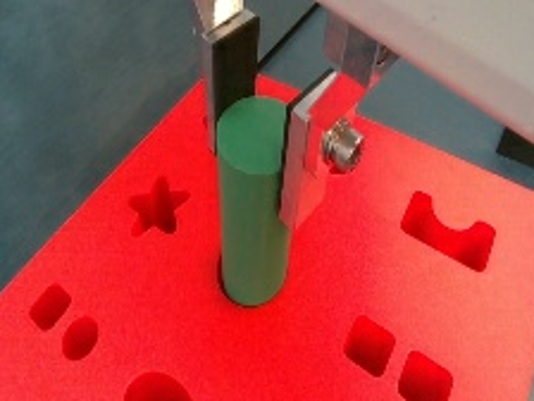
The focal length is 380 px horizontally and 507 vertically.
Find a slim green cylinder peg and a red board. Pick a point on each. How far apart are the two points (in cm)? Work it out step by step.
Slim green cylinder peg: pixel (251, 134), depth: about 13.8 cm
Red board: pixel (382, 397), depth: about 15.4 cm
Gap in the image plane: about 9.5 cm
Depth gap = 15.4 - 13.8 = 1.6 cm
Total distance = sqrt(gap in the image plane^2 + depth gap^2) = sqrt(9.5^2 + 1.6^2) = 9.6 cm
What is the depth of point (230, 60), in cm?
13.4
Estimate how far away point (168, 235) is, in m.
0.209
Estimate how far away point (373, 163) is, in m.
0.220
